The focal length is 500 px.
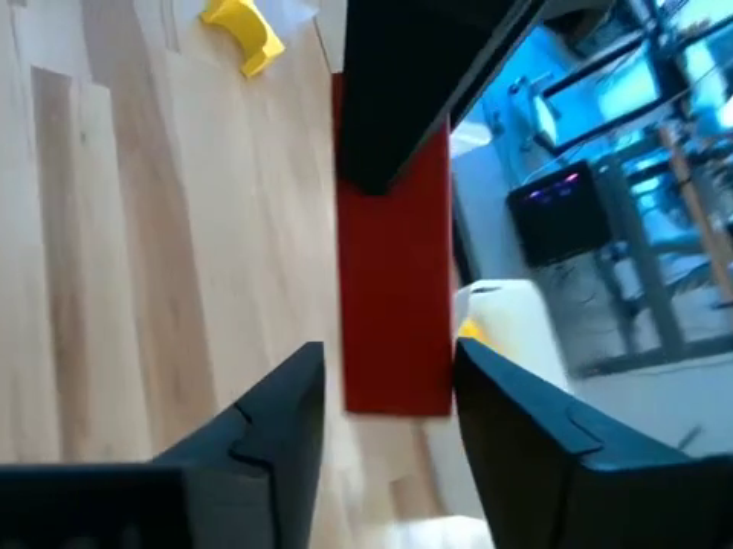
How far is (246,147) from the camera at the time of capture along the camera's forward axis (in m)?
0.386

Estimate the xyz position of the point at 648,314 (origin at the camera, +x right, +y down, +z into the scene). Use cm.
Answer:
(167.0, 24.0, 300.1)

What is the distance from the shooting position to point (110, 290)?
0.273m

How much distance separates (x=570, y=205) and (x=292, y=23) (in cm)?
267.5

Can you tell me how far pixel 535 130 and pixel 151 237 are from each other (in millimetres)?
3545

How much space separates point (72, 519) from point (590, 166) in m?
3.107

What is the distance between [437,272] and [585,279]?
3335 millimetres

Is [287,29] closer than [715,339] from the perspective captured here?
Yes

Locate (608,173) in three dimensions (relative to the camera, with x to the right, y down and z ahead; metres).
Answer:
(1.470, -0.620, 3.071)

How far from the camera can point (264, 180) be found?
390mm

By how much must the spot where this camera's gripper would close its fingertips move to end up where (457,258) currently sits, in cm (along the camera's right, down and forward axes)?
(9.5, -3.7, 45.1)

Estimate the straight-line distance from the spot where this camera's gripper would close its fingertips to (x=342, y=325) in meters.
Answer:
0.014

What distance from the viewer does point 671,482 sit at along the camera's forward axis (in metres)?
0.045

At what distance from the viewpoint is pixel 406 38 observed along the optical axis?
8.9 cm

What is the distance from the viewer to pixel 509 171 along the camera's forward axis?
325.0 cm

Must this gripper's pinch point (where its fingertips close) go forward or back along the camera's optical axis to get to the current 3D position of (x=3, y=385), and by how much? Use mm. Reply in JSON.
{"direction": "forward", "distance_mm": 113}

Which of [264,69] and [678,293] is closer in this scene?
[264,69]

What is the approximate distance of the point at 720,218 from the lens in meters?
2.872

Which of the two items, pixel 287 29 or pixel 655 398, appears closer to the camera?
pixel 287 29

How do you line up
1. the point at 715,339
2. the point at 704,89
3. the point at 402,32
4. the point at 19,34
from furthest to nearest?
the point at 704,89
the point at 715,339
the point at 19,34
the point at 402,32

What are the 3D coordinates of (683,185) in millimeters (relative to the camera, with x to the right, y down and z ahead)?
(1798, -509, 2875)

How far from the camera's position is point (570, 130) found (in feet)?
11.346

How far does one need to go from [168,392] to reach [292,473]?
0.238 meters

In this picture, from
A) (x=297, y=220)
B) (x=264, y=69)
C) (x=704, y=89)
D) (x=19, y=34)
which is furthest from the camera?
(x=704, y=89)

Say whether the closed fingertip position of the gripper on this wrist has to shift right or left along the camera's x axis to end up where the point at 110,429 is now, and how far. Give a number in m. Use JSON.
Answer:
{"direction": "left", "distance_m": 0.140}

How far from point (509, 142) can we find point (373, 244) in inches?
138.39

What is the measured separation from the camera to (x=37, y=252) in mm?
251
